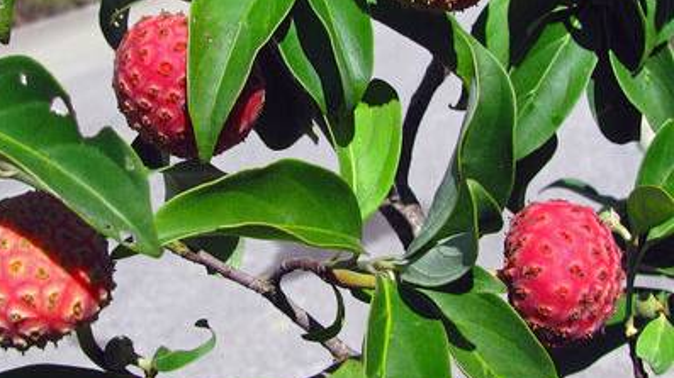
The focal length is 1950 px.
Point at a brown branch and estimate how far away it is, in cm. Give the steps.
Position in the image: (267, 294)
Edges: (172, 243), (355, 353)
Apparent size = sqrt((355 - 172)**2 + (353 - 243)**2) = 214 px
Physical size ~ 4.0 cm
Distance from the camera = focal length * physical size / apparent size = 1950 * 4.0 / 214 = 36.4 cm
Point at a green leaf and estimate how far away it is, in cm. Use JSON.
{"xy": [51, 148], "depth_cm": 31.8}
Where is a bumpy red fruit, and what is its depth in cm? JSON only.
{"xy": [33, 272], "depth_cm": 33.4}
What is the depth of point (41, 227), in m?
0.336
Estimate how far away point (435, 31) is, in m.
0.368
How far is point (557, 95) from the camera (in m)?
0.391
